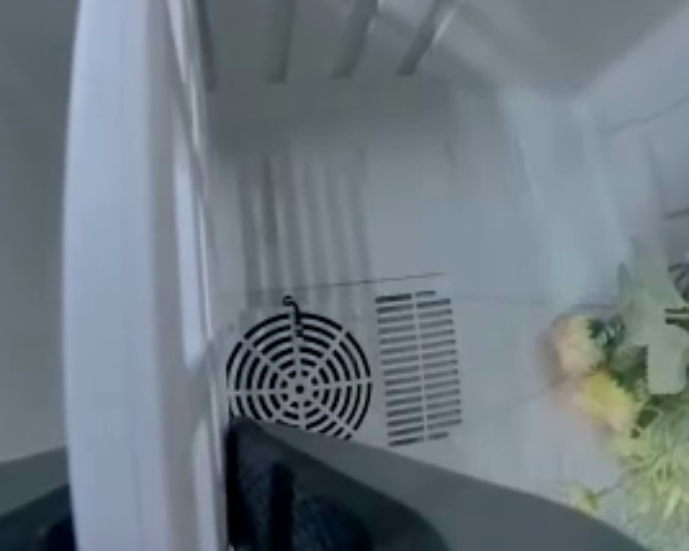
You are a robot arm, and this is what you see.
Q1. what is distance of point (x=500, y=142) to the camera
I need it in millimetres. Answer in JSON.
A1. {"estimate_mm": 256}

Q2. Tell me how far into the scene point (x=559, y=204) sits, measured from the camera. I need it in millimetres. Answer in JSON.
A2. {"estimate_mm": 268}

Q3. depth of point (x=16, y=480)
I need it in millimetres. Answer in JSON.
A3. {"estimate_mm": 56}

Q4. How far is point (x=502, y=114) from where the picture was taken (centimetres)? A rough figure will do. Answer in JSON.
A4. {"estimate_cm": 26}

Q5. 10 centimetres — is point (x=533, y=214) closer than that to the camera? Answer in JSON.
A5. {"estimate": false}

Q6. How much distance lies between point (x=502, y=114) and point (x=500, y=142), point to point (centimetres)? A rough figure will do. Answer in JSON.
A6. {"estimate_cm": 2}

